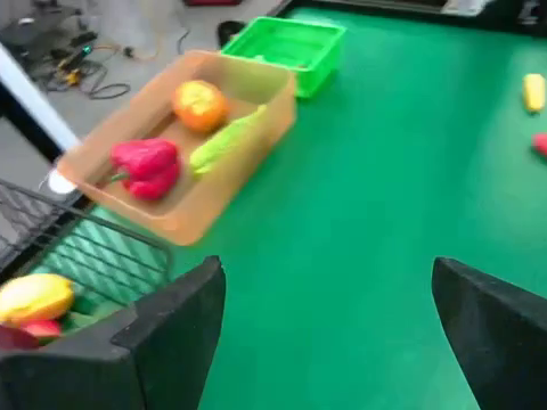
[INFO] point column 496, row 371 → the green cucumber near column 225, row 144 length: 38.7 centimetres
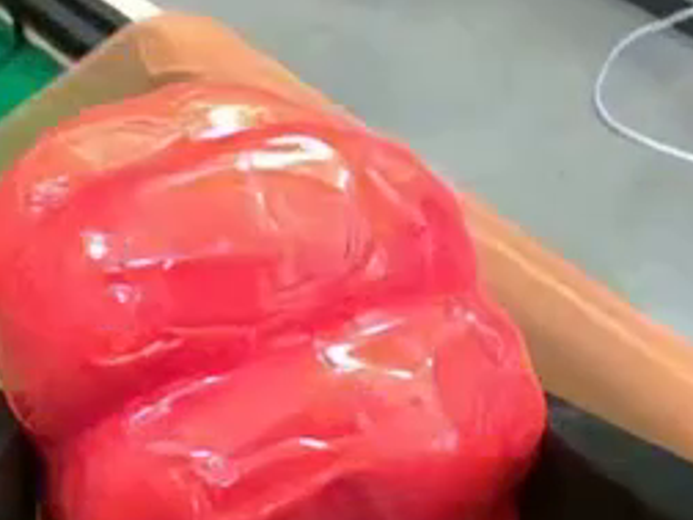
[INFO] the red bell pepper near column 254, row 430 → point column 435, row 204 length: 3.1 centimetres
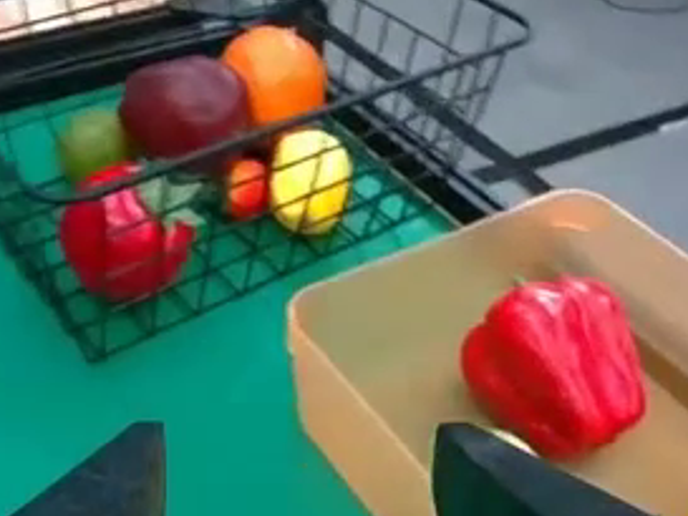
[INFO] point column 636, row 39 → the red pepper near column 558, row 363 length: 269.6 centimetres
